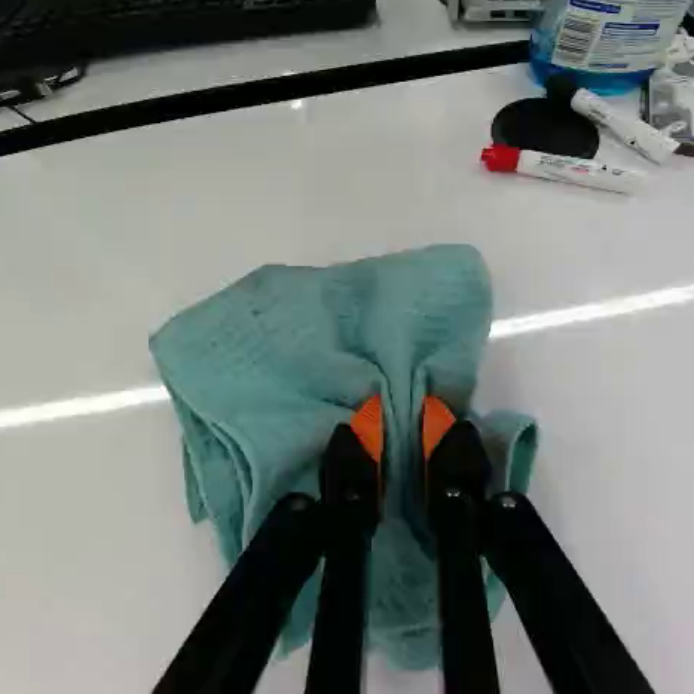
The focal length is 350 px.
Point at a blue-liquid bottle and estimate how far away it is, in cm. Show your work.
Position in the image: (610, 31)
Edge pixels: (531, 37), (672, 37)
Apparent size = 672 - 531 = 141 px
Real size ~ 11.0 cm
Distance = focal length * real size / apparent size = 350 * 11.0 / 141 = 27.3 cm
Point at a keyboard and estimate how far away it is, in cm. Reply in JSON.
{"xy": [150, 23], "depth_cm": 32.0}
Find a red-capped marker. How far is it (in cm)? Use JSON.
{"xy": [565, 168], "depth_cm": 27.1}
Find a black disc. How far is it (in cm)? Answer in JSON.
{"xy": [546, 127], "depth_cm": 29.8}
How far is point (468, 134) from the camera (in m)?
0.301
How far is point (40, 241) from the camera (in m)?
0.263
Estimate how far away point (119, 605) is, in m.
0.178
